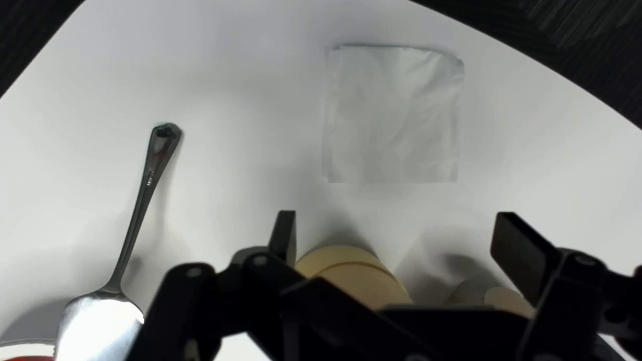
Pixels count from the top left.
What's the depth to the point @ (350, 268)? Its depth is about 25.1 centimetres.
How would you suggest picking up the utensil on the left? Grip it by its slim handle.
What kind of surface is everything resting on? The things are on a smooth white surface with a curved edge.
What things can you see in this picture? There is a metal utensil, a thin whitish square, a rounded tan object, part of something red at the lower left edge, and a black gripper.
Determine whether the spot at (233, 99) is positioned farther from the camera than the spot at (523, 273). yep
